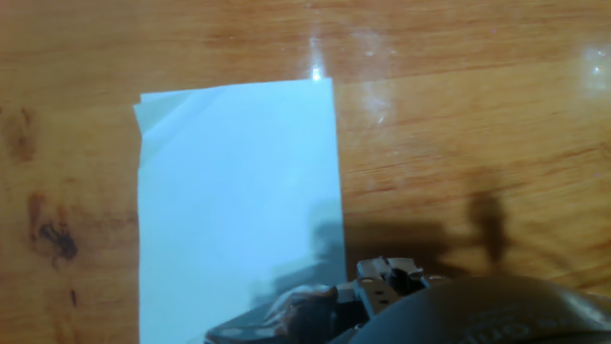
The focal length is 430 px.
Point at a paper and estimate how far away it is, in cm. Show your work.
Position in the image: (241, 199)
Endpoints: (139, 218), (340, 204)
Span in pixels = sqrt((340 - 139)^2 + (218 - 204)^2) = 201 px
True span: about 15.5 cm
Distance from the camera = focal length * true span / span in pixels = 430 * 15.5 / 201 = 33.2 cm
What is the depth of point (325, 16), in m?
0.326
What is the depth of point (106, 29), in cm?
33.3
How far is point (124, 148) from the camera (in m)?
0.335
